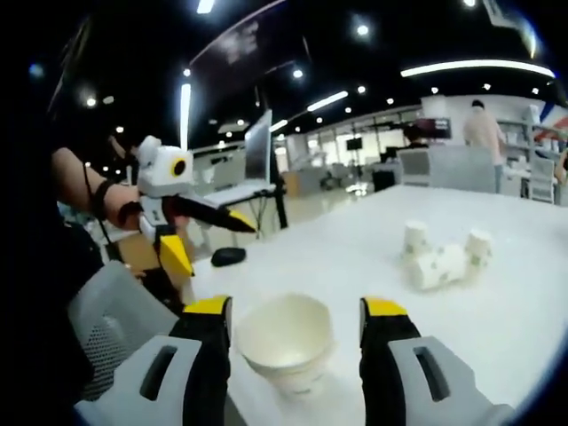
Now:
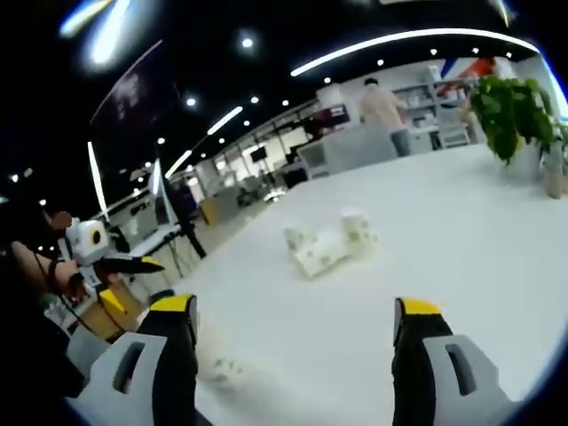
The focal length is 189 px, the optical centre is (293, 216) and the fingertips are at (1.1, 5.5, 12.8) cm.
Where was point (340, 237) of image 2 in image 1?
[464, 257]
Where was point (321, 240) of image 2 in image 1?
[447, 255]
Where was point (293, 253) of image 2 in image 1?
[412, 258]
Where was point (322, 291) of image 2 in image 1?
[433, 308]
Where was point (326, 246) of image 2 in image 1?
[451, 262]
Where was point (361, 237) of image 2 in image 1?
[481, 264]
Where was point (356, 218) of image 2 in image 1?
[483, 243]
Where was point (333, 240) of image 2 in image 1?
[459, 258]
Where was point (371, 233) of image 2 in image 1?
[489, 263]
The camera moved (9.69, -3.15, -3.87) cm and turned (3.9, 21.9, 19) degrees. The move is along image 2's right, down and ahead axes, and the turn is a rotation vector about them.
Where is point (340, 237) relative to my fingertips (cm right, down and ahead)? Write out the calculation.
In image 1: (464, 257)
Lens distortion: too large to triangulate
Depth by eye ≈ 30.9 cm
Right of the camera ≈ 7.8 cm
Down from the camera ≈ 3.6 cm
From the fingertips = (right, down, depth) - fingertips = (7.8, 3.6, 30.9) - (1.1, 5.5, 12.8) = (6.7, -1.9, 18.1) cm
Would closing now pinch that exact spot? no
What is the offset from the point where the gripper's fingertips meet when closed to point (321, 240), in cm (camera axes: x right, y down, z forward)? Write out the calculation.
In image 1: (447, 255)
Lens distortion: too large to triangulate
Depth by eye ≈ 30.9 cm
Right of the camera ≈ 4.6 cm
Down from the camera ≈ 4.1 cm
From the fingertips = (right, down, depth) - fingertips = (4.6, 4.1, 30.9) - (1.1, 5.5, 12.8) = (3.5, -1.4, 18.1) cm
Would closing now pinch that exact spot? no
